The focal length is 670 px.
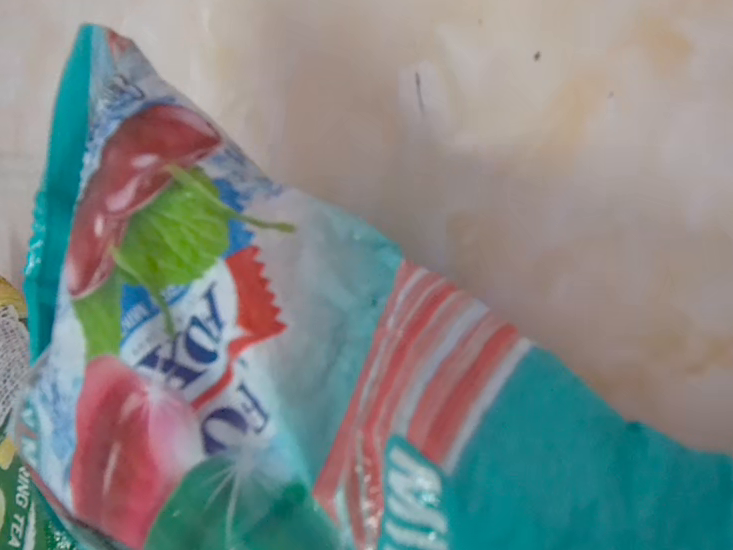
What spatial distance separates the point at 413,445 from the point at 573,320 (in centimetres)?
3.5

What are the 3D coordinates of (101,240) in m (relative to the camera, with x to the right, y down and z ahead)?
(-0.040, -0.005, 0.123)

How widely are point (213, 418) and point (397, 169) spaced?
0.06m

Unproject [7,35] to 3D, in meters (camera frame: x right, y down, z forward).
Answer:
(-0.141, -0.092, 0.330)

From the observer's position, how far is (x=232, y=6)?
0.18m

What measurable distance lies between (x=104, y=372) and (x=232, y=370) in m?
0.02

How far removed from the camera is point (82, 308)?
0.12 m

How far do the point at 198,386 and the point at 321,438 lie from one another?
0.077 feet

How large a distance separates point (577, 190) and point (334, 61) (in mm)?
70

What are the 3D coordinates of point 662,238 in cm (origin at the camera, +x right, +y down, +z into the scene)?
(4.3, -0.5, 9.1)

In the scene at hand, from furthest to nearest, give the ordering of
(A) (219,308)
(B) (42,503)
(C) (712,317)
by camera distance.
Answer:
(B) (42,503)
(A) (219,308)
(C) (712,317)

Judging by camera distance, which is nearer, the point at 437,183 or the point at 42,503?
the point at 437,183

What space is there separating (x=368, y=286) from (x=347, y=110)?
2.31 inches

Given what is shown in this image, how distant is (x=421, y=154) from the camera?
131 mm

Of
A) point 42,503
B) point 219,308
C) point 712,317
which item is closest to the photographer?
point 712,317

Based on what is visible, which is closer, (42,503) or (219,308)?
(219,308)

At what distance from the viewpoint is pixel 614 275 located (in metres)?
0.10

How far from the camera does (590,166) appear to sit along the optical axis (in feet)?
0.33

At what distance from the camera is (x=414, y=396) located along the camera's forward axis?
3.48 inches

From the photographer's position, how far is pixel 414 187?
0.437ft

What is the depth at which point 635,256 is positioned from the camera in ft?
0.31

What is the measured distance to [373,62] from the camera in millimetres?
142
